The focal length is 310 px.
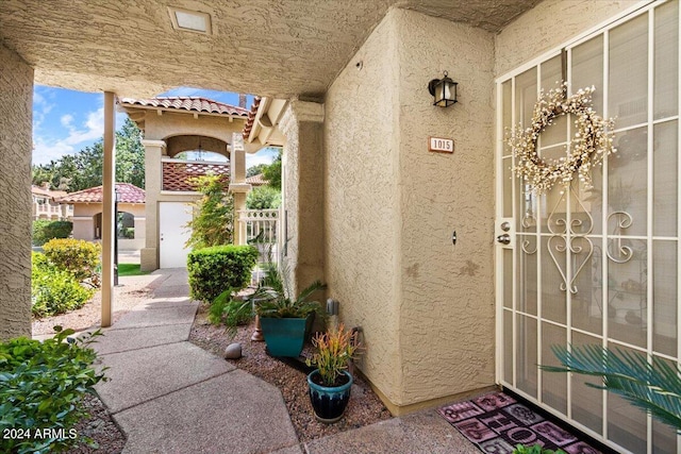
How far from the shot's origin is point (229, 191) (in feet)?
31.7

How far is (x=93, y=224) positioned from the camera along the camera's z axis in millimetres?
18516

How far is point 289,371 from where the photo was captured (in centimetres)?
391

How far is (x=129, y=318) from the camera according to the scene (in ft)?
19.7

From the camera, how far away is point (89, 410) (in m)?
3.02

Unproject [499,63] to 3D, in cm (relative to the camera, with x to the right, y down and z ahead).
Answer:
(166, -171, 320)

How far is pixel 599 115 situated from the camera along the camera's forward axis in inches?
93.2

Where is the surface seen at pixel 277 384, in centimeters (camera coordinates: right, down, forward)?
(-74, 184, 358)

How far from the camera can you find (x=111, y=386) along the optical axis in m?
3.46

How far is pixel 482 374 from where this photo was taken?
125 inches

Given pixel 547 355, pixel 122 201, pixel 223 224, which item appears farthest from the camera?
pixel 122 201

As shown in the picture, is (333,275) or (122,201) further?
(122,201)

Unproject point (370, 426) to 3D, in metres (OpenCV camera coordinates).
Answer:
(0.27, 1.81, 2.78)

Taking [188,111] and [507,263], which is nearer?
[507,263]

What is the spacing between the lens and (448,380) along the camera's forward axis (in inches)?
120

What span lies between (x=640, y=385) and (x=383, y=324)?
1904 millimetres

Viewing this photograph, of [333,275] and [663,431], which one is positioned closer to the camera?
[663,431]

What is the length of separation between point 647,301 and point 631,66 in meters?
1.67

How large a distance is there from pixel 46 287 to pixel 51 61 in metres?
4.79

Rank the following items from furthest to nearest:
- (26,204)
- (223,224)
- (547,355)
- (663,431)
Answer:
(223,224) > (26,204) > (547,355) > (663,431)

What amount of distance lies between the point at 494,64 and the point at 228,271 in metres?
6.16

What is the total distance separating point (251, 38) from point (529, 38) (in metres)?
2.78

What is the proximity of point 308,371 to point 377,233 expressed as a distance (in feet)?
6.61
